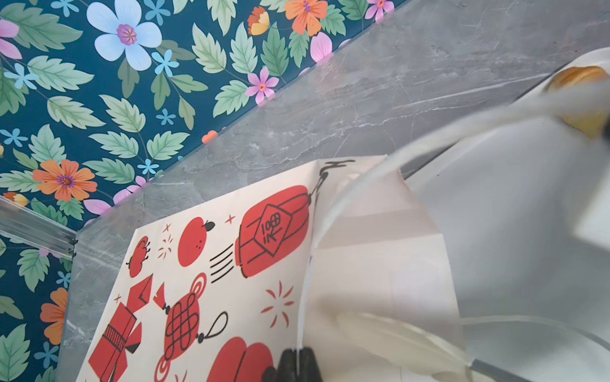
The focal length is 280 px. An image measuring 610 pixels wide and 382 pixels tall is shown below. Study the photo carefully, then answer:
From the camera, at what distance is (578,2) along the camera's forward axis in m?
0.354

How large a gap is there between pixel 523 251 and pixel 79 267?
606 mm

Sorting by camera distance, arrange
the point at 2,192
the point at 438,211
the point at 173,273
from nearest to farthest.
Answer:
the point at 173,273, the point at 438,211, the point at 2,192

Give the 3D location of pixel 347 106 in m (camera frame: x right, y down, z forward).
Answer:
(0.061, -0.113, 0.417)

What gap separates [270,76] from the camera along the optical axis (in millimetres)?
513

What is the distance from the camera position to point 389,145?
0.352 meters

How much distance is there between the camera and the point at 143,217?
18.39 inches

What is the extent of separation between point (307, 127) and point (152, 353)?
327 millimetres

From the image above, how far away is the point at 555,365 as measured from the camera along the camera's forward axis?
0.196 metres

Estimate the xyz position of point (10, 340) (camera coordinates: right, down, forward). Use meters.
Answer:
(-0.437, 0.208, 0.405)

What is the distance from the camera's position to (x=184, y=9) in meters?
0.411

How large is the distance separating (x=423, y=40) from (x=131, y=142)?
492 millimetres

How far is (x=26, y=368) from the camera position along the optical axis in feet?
1.316

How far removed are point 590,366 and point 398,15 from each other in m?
0.478

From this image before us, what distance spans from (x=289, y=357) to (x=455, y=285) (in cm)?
21.0

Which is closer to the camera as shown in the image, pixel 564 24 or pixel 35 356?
pixel 564 24

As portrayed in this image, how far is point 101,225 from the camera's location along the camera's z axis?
49.8 cm

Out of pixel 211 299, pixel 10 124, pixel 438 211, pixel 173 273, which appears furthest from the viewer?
pixel 10 124

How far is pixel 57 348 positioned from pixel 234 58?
533 millimetres

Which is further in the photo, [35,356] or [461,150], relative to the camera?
[35,356]

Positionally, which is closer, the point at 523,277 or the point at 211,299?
the point at 211,299

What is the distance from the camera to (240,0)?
1.411 feet

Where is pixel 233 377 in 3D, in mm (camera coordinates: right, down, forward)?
(-33, 81, 128)
